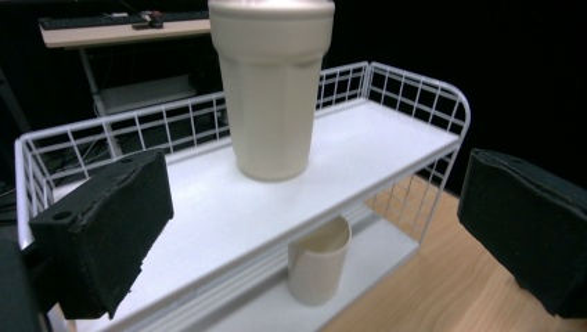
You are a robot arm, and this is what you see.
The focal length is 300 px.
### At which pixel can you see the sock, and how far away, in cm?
The camera can't see the sock from here.

### Find a tumbler. Give the pixel, then the depth in cm.
[273, 90], 22.2 centimetres

### Locate a rack with one point.
[388, 139]

